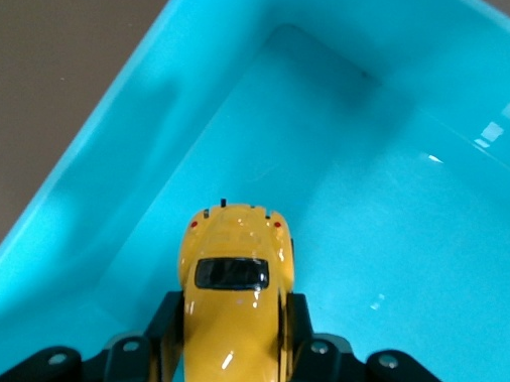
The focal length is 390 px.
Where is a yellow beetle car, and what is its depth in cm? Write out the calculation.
Location: (237, 267)
Edges: (184, 307), (285, 307)
Apparent size = 285 − 184 = 101 px
Physical size ≈ 3.7 cm
Depth = focal length × physical size / apparent size = 390 × 3.7 / 101 = 14.3 cm
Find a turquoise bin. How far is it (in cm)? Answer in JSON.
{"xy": [315, 81], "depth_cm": 24.0}
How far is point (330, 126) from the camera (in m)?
0.238
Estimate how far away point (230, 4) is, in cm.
18.1
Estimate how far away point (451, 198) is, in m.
0.228
